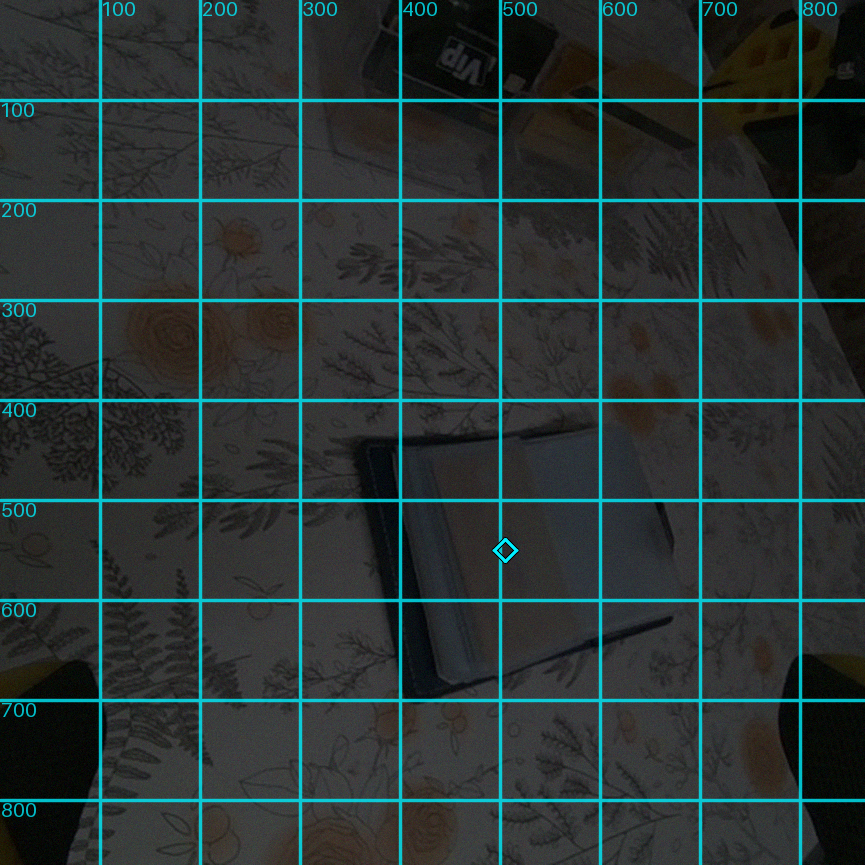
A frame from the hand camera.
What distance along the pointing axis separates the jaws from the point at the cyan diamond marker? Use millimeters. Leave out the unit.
177
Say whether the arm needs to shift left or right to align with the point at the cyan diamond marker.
right
